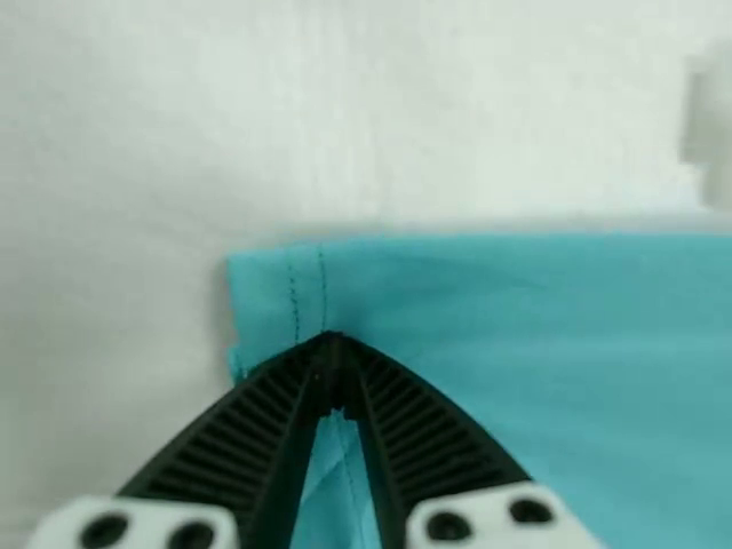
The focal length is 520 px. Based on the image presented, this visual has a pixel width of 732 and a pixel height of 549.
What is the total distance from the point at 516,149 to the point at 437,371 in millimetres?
62

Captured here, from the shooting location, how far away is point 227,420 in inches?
3.82

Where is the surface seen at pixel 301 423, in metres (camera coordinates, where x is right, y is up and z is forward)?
(-0.013, -0.030, 0.104)

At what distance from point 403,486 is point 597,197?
6.7cm

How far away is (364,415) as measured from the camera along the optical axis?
10.3 cm

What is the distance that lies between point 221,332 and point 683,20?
0.359 ft

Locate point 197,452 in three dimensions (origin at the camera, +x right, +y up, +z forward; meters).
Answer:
(-0.029, -0.030, 0.089)

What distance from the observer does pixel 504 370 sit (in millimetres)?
137

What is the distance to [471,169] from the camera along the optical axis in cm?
10.2

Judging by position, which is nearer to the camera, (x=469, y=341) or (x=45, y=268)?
(x=45, y=268)

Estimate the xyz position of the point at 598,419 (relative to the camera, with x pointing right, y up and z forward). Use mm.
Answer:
(64, -40, 142)

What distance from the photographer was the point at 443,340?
134 millimetres

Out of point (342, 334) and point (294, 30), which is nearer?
point (294, 30)

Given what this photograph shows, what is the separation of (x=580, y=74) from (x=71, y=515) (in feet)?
0.362

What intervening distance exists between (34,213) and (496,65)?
0.097 metres

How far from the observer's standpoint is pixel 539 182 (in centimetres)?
10.3

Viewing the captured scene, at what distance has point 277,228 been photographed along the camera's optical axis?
10.7 cm

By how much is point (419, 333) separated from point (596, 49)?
0.074m

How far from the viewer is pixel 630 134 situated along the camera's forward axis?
0.327 ft

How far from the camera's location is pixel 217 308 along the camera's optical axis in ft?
0.371

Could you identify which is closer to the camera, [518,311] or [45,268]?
[45,268]
